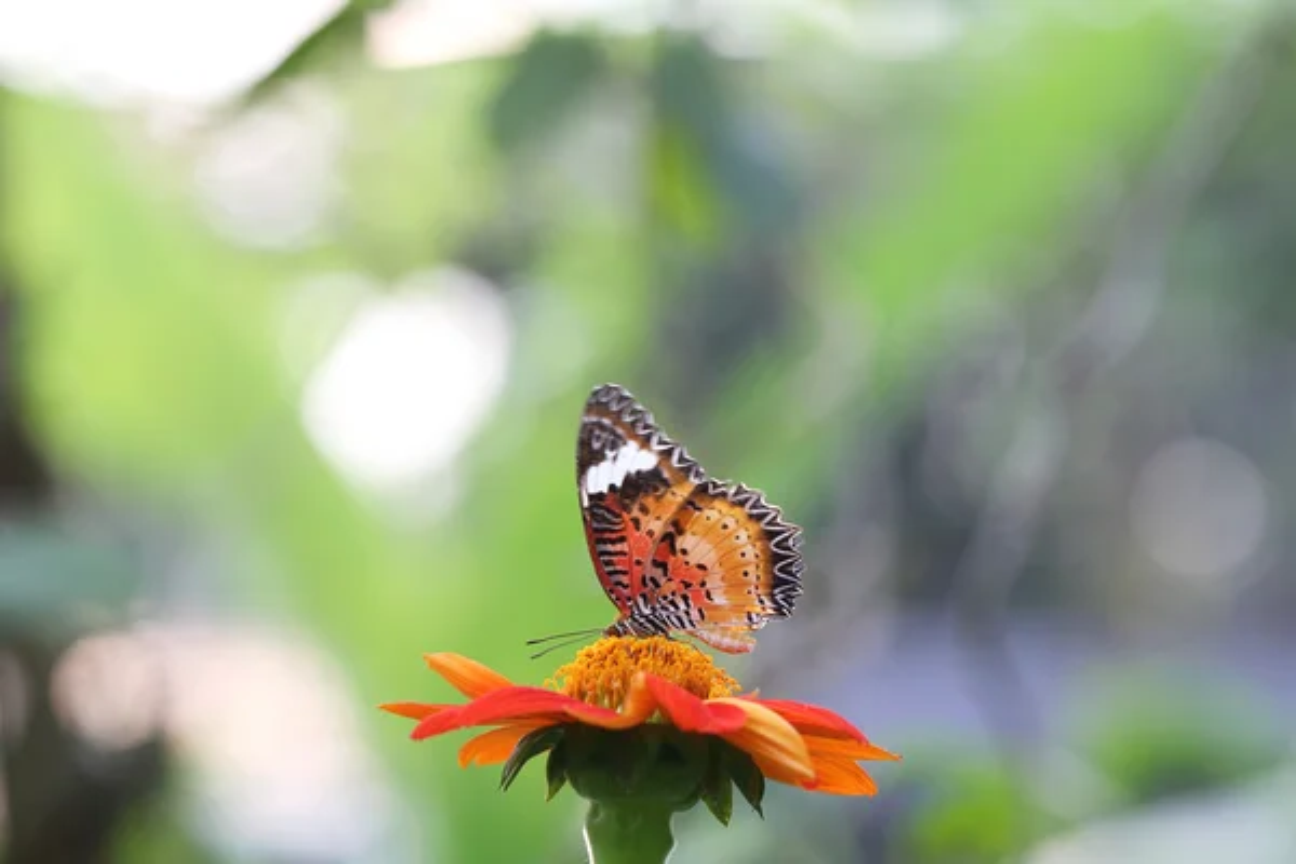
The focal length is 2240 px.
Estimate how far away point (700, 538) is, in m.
0.360
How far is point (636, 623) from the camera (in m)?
0.359
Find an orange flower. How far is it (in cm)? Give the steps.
Location: (651, 703)
Edge pixels: (383, 707), (893, 754)
Size in the image = √((893 - 383)² + (754 - 707)²) = 512 px
Real size ≈ 7.2 cm
Distance = focal length × real size / size in the image = 2240 × 7.2 / 512 = 31.5 cm
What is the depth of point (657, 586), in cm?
36.3
